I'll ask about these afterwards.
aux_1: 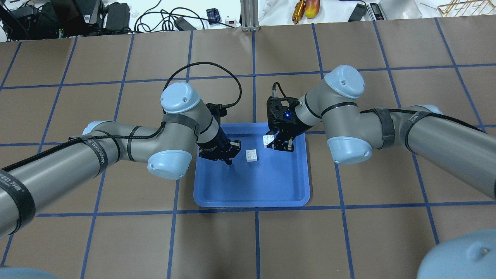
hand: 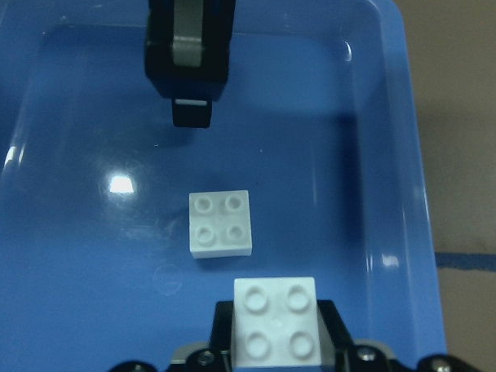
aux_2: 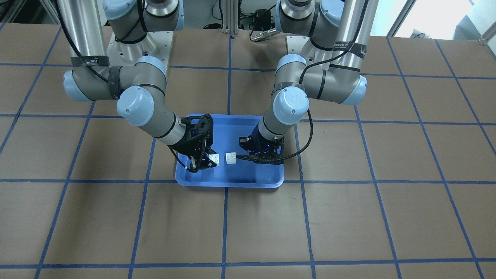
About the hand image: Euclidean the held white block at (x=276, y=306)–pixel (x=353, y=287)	0.08 m
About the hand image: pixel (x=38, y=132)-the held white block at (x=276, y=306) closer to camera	the held white block at (x=276, y=306)
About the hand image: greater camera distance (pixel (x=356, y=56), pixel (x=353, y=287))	pixel (x=356, y=56)
